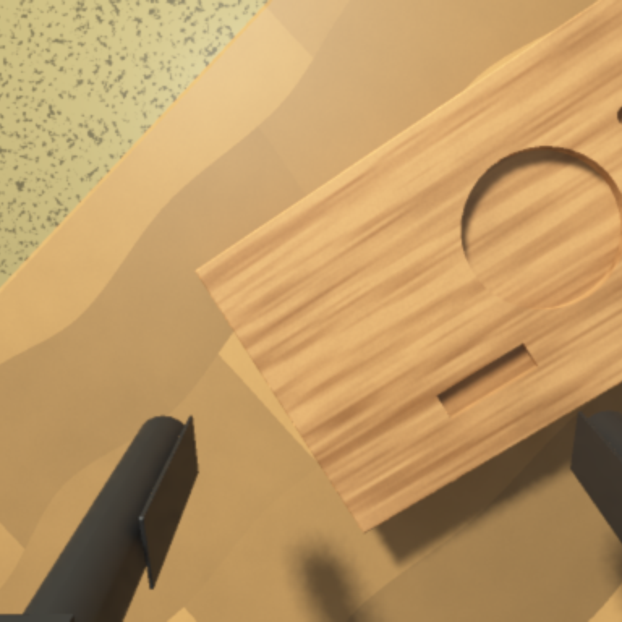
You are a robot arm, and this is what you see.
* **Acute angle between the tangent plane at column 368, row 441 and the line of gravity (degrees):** 90
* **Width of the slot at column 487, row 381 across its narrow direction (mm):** 8
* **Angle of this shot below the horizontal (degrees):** 83
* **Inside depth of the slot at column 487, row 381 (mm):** 3
